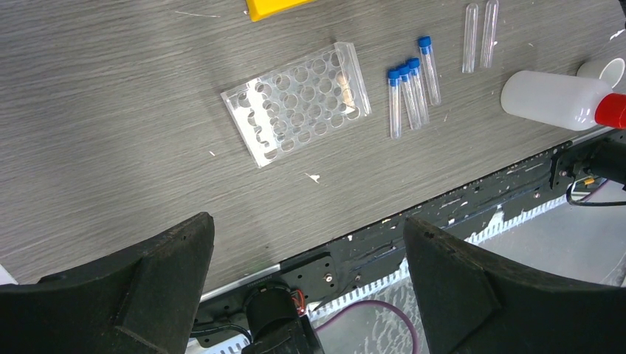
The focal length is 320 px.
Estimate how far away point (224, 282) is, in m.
0.400
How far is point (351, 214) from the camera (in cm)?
42.6
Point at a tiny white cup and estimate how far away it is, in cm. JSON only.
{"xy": [605, 69], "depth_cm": 43.8}
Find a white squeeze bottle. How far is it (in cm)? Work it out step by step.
Position in the image: (570, 102)
Opposite edges: (561, 127), (567, 75)
Size in pixels = √((567 - 561)² + (127 - 75)²) = 52 px
True size ≈ 6.0 cm
Depth = focal length · true size / size in pixels = 320 · 6.0 / 52 = 36.9 cm
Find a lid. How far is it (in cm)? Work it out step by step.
Position in the image: (611, 107)
Opposite edges: (610, 94), (610, 126)
Size in pixels = 126 - 94 = 32 px
True size ≈ 3.4 cm
Depth = focal length · true size / size in pixels = 320 · 3.4 / 32 = 34.0 cm
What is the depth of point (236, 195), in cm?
35.8
